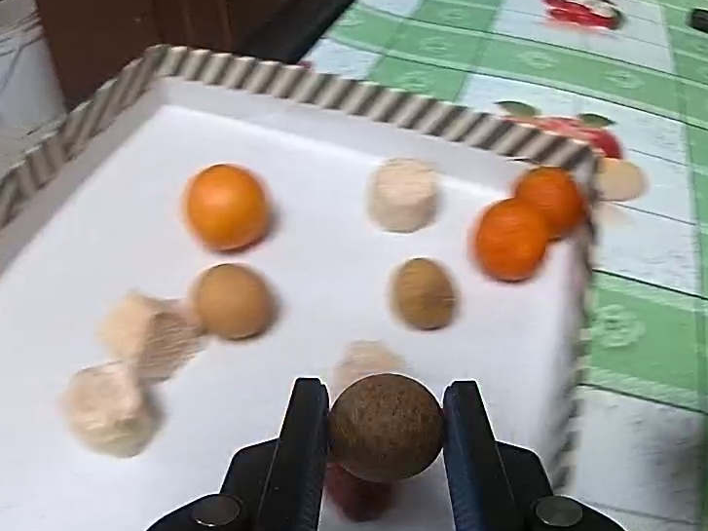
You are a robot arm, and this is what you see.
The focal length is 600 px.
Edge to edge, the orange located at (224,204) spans 0.032 m.
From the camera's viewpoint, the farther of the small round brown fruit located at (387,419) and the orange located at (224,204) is the orange.
